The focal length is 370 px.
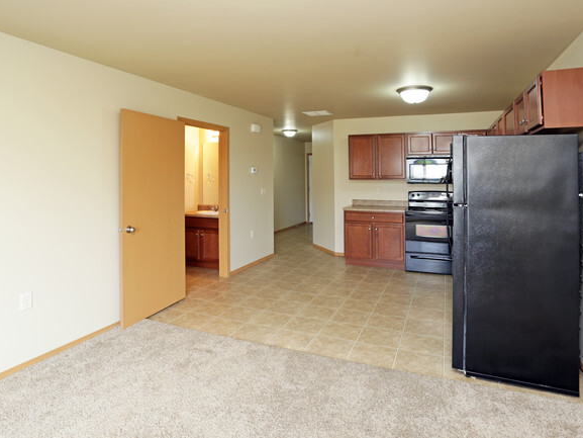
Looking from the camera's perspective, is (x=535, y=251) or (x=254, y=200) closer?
(x=535, y=251)

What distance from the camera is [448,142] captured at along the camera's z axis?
5.59 meters

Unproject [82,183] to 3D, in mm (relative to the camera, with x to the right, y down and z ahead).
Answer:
(-1750, -296, 3142)

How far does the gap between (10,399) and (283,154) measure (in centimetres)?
792

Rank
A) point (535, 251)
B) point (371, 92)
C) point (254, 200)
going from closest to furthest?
point (535, 251)
point (371, 92)
point (254, 200)

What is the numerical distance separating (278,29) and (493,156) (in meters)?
1.66

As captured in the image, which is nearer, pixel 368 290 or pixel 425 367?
pixel 425 367

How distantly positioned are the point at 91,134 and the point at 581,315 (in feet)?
13.2

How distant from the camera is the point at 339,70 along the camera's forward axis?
11.5ft

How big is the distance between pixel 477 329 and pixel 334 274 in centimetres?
290

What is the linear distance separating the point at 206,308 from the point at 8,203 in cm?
201

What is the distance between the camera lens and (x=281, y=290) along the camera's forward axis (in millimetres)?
4579

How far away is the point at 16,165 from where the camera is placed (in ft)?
8.74

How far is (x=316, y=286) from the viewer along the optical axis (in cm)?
475

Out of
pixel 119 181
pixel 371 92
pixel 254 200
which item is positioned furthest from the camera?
pixel 254 200

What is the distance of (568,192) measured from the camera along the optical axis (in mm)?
2290

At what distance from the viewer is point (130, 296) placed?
3479mm

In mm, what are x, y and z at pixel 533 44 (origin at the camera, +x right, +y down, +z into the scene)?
(1863, -1344, 2874)

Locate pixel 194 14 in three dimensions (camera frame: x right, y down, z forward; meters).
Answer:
(-0.60, -1.27, 2.33)

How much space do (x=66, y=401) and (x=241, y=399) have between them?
1077mm

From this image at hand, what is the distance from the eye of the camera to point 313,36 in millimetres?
2685

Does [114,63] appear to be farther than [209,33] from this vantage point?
Yes

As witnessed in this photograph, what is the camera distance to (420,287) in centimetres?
465
